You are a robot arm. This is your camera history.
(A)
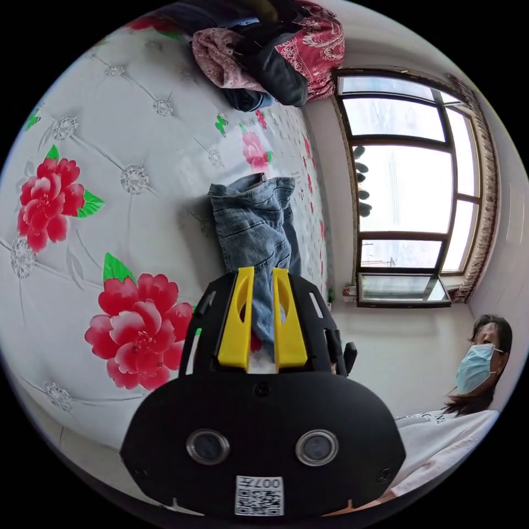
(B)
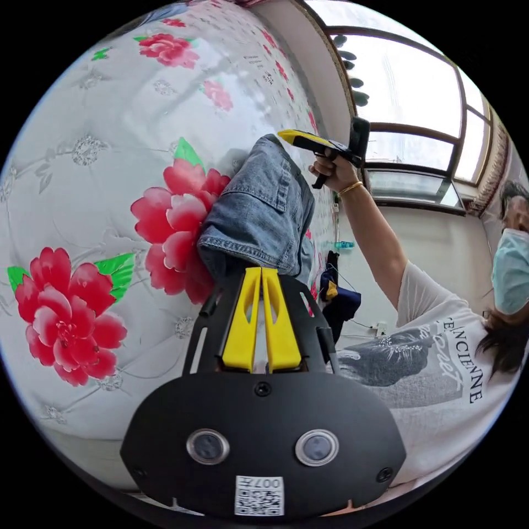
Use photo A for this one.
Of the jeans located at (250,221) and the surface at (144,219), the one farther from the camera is the jeans located at (250,221).
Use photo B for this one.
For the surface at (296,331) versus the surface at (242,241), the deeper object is the surface at (242,241).
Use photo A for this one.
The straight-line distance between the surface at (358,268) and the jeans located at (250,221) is 241.1 cm.
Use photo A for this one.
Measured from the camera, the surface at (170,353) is 15.2 cm away.
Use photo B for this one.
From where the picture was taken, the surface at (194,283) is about 19.6 cm away.
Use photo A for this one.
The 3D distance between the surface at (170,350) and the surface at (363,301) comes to 217.5 cm.
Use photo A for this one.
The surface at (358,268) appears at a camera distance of 214.8 cm.
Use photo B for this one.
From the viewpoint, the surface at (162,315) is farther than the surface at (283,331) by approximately 8.0 cm.
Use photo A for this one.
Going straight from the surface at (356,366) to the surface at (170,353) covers 208.7 cm.
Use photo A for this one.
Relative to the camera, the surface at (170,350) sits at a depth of 15.2 cm.
